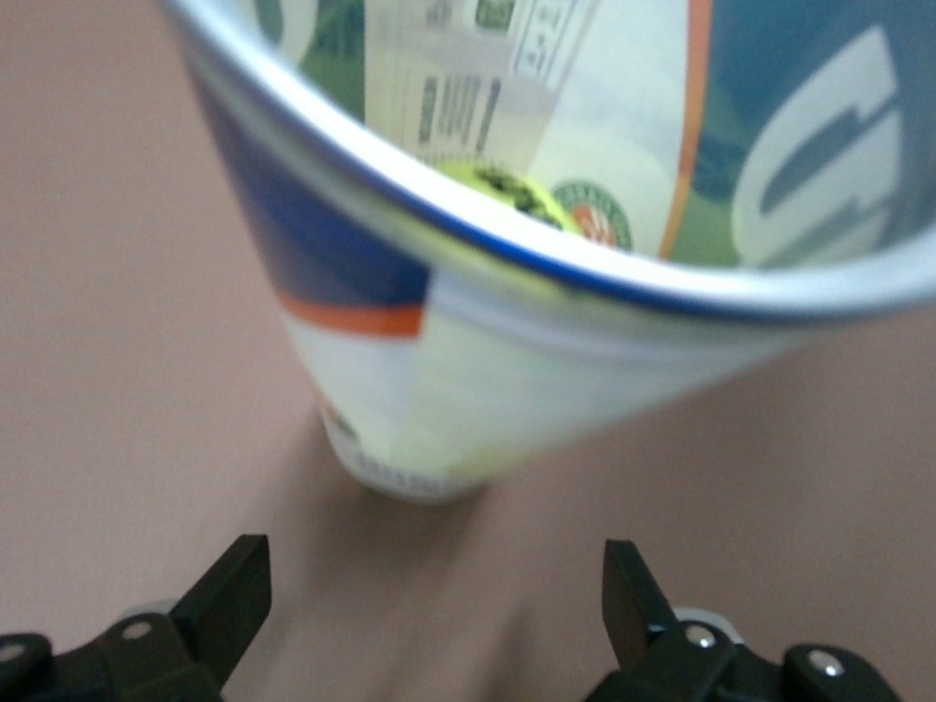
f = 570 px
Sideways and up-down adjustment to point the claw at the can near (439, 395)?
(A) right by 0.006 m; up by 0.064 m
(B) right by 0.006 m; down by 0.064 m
A
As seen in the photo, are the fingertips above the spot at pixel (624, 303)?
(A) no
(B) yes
A
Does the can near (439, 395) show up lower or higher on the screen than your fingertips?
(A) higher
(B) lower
A
